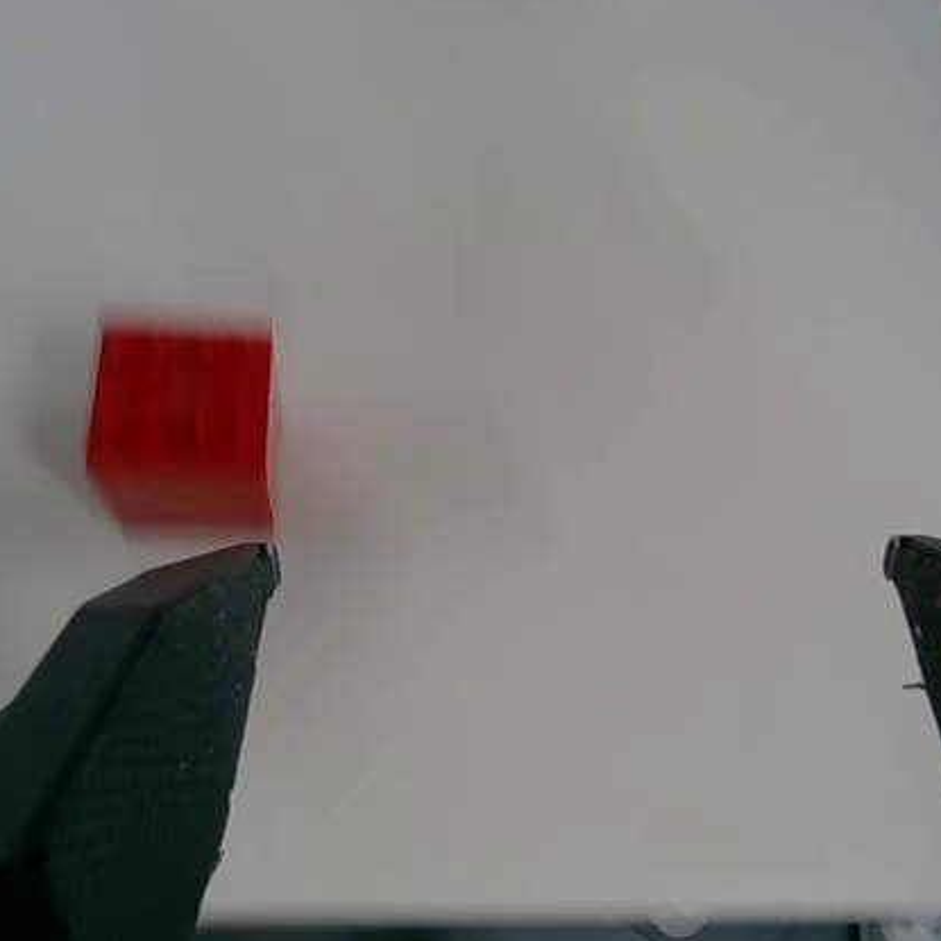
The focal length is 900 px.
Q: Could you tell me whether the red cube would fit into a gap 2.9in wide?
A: yes
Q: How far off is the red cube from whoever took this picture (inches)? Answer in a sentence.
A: It's roughly 6.8in from the lens.
